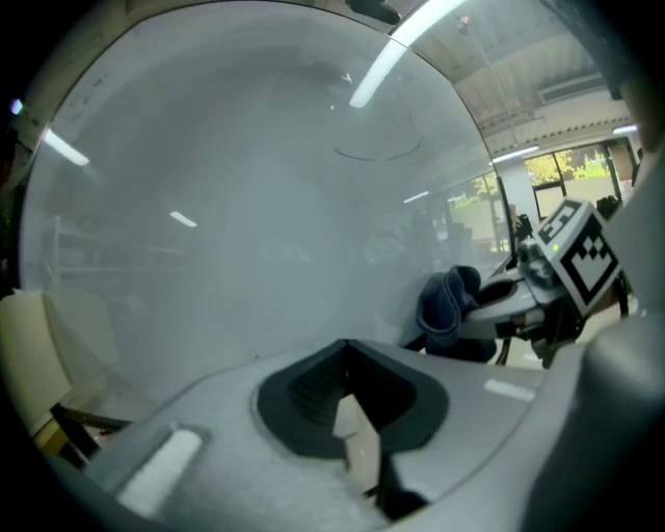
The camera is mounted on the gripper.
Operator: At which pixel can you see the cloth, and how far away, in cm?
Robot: (449, 301), 11.3 centimeters
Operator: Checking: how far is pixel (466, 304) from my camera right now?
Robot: That's 12.6 centimeters.
